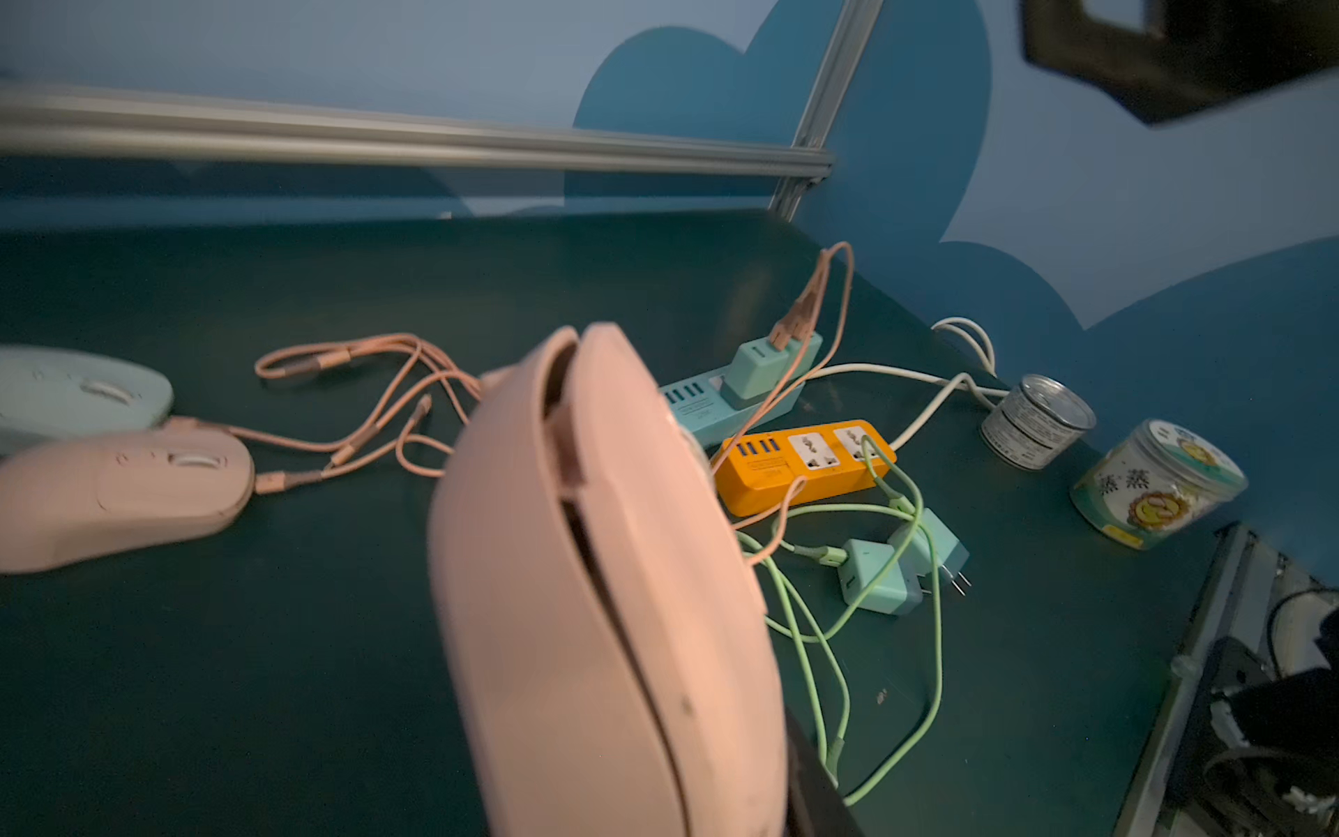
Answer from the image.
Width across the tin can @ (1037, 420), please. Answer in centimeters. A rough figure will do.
9 centimeters wide.
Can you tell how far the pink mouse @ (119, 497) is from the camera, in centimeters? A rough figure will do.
It's roughly 21 centimeters from the lens.
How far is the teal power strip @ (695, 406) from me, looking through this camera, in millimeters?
About 356 millimeters.
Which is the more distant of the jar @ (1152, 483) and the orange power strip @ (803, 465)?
The jar is the more distant one.
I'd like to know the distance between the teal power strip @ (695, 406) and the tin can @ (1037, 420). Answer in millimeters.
Roughly 344 millimeters.
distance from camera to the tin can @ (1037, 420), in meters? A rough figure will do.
The depth is 0.44 meters.
